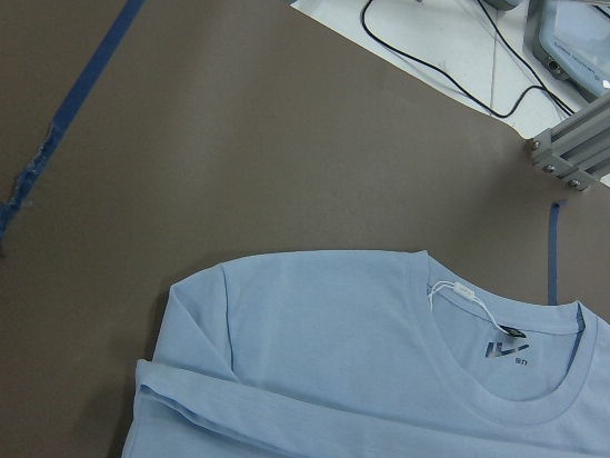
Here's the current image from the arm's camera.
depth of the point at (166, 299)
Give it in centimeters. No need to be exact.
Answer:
30 cm
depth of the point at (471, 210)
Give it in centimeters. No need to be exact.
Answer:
44 cm
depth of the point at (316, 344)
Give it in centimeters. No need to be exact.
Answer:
33 cm
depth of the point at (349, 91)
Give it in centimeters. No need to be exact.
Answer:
43 cm
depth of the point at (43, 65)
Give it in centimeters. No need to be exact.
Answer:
32 cm
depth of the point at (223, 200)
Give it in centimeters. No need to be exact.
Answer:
34 cm
